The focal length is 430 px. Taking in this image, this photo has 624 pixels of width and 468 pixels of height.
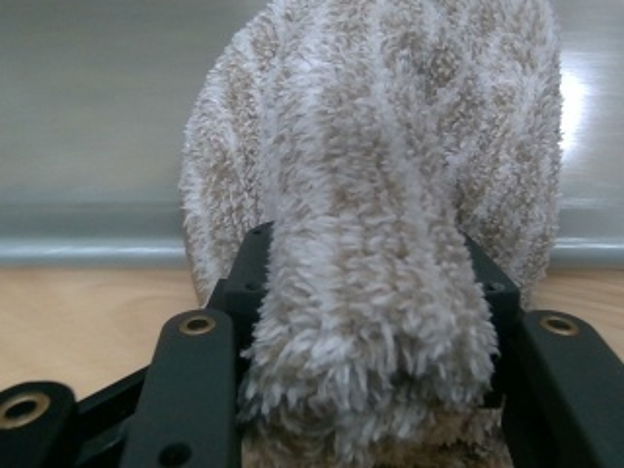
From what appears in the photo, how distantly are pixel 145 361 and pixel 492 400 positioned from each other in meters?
0.088

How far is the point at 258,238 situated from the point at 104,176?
0.100 meters

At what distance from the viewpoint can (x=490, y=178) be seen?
3.90 inches

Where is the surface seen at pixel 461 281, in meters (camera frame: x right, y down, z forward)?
(0.026, 0.008, 0.072)

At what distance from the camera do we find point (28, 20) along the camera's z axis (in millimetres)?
233

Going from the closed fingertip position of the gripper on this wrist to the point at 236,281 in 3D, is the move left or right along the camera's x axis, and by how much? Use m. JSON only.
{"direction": "left", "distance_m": 0.024}

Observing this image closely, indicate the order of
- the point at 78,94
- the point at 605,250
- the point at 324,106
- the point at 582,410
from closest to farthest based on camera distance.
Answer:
the point at 582,410, the point at 324,106, the point at 605,250, the point at 78,94

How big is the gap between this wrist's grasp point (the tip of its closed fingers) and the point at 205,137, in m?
0.053

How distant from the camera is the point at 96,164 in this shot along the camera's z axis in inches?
6.54

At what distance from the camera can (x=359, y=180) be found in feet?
0.275

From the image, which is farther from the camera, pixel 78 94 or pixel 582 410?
pixel 78 94

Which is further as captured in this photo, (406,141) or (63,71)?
(63,71)

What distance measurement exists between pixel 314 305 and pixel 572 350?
0.131ft

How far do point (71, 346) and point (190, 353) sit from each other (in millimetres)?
80

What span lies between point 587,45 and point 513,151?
0.143 metres

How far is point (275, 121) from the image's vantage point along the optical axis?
0.331 ft

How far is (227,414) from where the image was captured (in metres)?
0.053

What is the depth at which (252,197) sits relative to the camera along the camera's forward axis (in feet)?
0.345

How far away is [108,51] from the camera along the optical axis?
21.2cm

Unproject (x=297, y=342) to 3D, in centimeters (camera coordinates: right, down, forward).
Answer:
(-0.2, 1.7, 6.5)

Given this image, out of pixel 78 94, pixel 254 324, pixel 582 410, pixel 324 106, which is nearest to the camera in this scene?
pixel 582 410

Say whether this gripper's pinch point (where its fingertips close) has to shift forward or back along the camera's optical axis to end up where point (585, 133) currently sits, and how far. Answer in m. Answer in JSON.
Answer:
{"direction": "forward", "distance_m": 0.050}

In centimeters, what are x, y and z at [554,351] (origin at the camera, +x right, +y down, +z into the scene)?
(3.7, 1.8, 6.3)

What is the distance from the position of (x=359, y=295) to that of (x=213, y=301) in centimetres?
3.1

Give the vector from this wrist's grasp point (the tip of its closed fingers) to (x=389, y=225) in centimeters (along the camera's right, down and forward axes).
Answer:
(0.3, -0.8, -3.5)

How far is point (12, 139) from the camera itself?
0.581ft

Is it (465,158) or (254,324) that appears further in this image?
(465,158)
